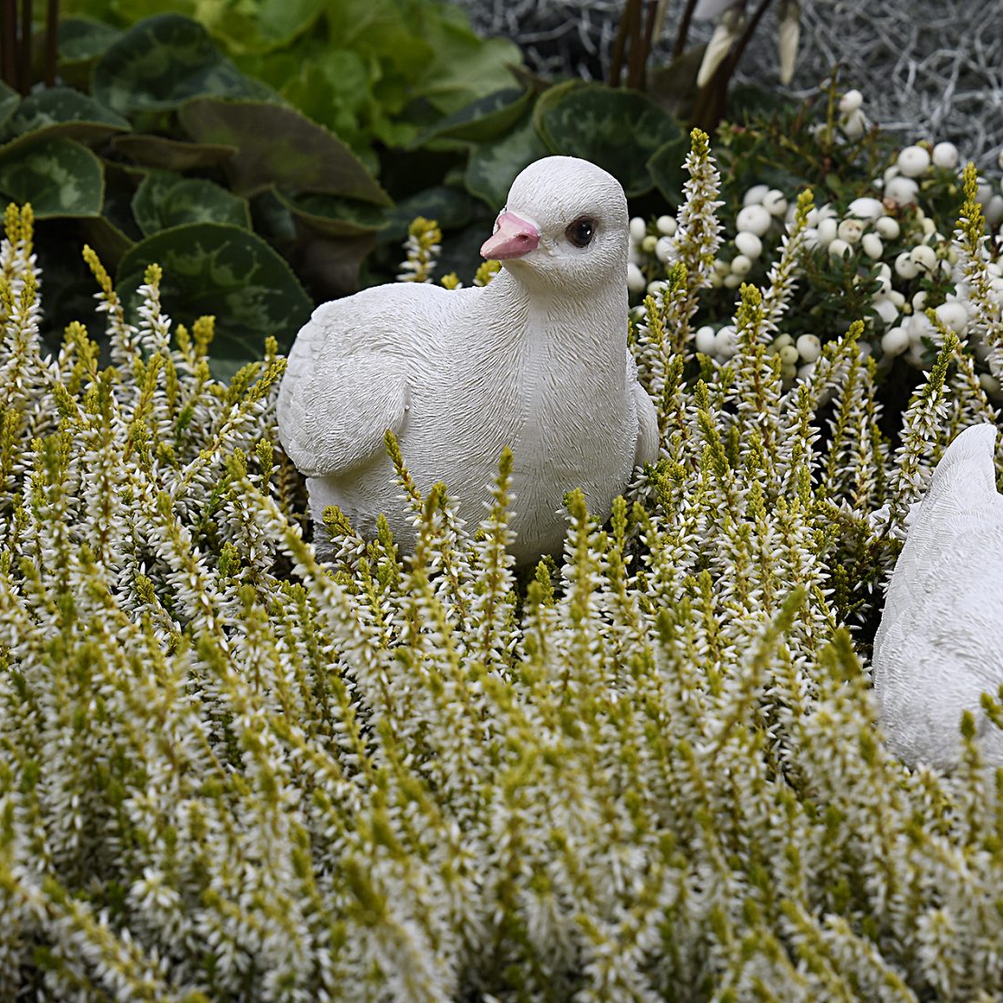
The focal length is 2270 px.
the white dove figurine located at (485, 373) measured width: 10 centimetres
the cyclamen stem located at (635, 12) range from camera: 99 centimetres
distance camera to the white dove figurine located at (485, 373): 73 centimetres
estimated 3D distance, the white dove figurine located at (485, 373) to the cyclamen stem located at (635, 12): 31 centimetres
